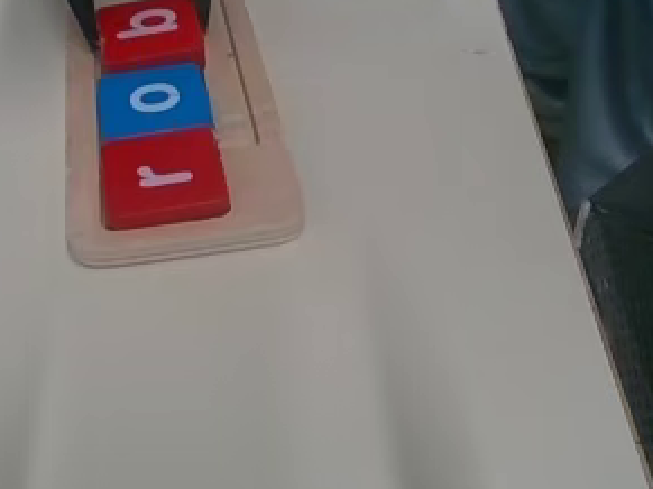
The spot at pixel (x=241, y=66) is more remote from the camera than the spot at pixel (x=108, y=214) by fifty-four millimetres.
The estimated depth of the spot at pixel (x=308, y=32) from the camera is two hundred ninety-two millimetres.
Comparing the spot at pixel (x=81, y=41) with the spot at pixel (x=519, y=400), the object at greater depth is the spot at pixel (x=81, y=41).
